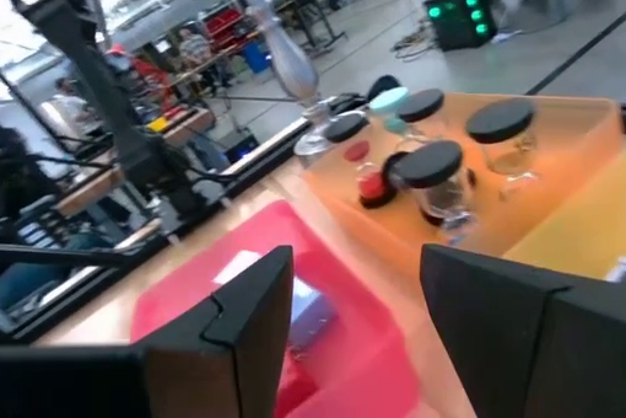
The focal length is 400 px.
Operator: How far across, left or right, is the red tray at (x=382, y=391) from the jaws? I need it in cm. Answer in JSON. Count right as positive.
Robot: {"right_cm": 2}
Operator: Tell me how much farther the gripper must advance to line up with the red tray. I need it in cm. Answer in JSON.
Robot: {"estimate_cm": 8}
